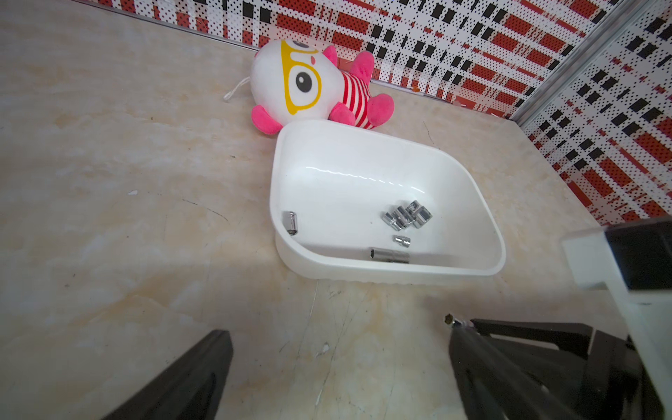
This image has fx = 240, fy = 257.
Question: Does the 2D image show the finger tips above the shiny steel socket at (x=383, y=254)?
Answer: No

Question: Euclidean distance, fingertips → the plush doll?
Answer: Around 27.0 centimeters

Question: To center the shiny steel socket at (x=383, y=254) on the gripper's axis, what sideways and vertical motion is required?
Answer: Right by 5.0 centimeters, down by 7.5 centimeters

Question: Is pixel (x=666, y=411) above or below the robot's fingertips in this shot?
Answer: Below

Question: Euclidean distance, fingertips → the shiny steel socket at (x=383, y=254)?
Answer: Around 17.6 centimeters

